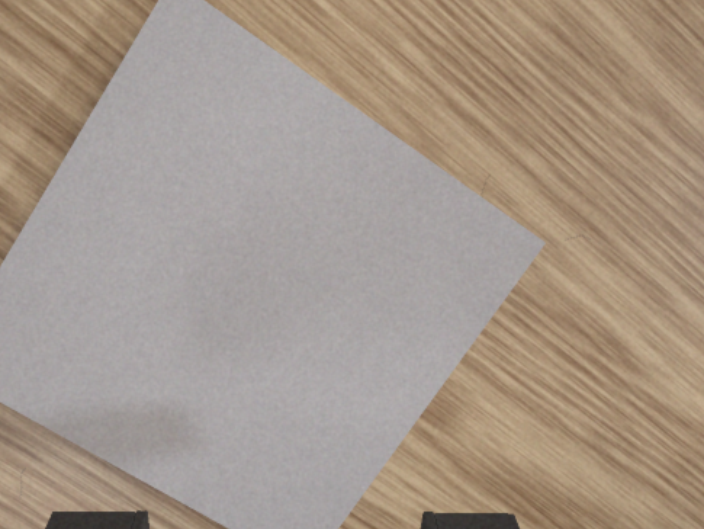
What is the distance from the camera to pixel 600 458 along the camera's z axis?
15.4cm

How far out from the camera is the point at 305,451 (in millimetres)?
135

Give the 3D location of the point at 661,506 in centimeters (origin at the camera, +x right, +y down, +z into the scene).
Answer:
(7.7, 6.0, 15.8)

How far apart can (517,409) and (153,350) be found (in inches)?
3.36

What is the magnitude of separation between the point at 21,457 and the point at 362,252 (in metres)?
0.091

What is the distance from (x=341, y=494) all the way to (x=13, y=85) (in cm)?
11.2

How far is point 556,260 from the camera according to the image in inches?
5.66

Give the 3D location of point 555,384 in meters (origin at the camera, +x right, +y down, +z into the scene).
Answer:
(0.048, 0.028, 0.149)

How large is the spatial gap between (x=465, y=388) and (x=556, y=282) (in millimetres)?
32

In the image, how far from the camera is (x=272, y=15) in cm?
12.7

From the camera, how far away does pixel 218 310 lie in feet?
0.419

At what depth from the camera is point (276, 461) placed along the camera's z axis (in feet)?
0.443

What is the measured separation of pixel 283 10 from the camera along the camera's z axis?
12.7 centimetres

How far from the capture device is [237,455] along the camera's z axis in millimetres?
134
